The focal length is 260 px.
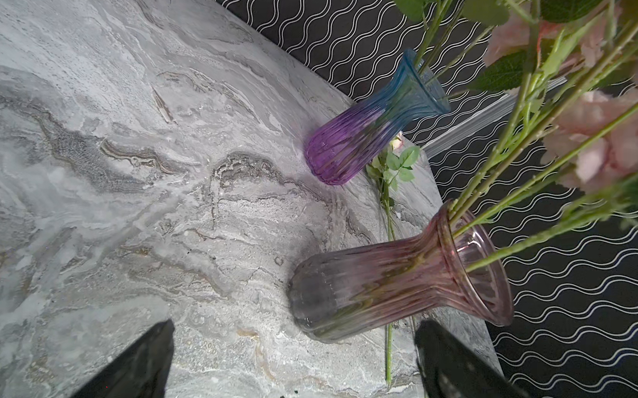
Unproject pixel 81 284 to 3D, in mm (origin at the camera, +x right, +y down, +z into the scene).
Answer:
(-200, 67, 201)

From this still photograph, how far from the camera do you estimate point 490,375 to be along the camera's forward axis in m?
0.073

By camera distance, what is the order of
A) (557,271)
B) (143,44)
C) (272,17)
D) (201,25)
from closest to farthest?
1. (143,44)
2. (201,25)
3. (272,17)
4. (557,271)

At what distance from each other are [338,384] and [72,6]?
55.3 centimetres

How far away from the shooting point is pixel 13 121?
8.25 inches

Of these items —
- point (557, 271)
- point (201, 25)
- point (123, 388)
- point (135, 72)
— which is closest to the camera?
point (123, 388)

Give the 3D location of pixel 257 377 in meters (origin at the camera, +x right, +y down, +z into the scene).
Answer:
(-0.065, 0.175, 0.267)

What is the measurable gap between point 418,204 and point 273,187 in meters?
0.480

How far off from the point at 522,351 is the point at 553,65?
0.730 m

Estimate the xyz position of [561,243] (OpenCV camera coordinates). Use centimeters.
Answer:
(57.4, 10.0, 66.3)

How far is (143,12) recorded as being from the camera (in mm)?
357

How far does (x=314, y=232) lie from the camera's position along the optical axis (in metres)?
0.411

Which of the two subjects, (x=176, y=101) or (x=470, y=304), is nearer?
(x=470, y=304)

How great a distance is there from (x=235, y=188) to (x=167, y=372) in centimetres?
26.8

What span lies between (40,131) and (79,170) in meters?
0.047

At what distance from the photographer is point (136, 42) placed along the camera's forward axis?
1.077 feet

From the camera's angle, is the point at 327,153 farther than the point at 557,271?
No

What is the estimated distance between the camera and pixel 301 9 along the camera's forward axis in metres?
0.558

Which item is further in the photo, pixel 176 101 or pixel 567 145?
pixel 176 101

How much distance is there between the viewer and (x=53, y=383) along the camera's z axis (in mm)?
171

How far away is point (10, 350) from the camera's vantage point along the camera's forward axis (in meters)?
0.163

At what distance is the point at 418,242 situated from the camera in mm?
235

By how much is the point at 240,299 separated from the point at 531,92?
30.6 centimetres
